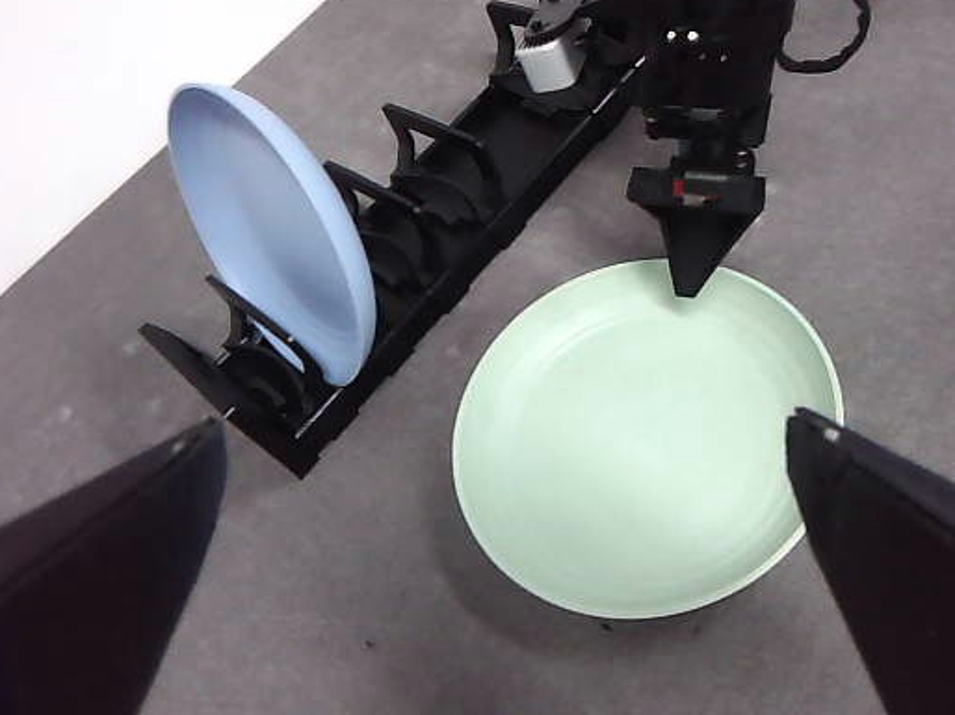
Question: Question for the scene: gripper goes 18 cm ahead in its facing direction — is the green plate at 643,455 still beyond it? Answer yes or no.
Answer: yes

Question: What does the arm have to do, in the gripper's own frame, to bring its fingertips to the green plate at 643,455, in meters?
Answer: 0.071 m right; 0.174 m down; 0.265 m forward

